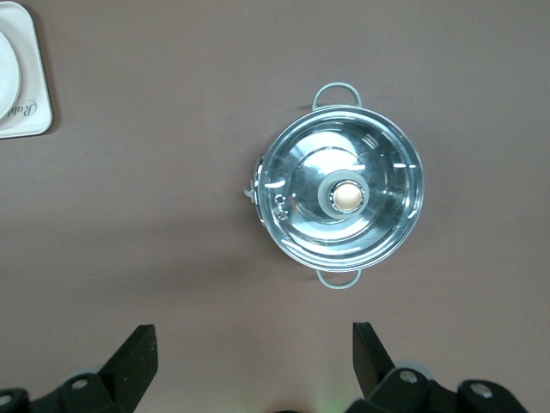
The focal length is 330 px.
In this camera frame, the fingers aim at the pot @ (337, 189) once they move up.
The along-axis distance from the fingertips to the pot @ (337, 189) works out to 277 millimetres.
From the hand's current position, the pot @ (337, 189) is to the right.
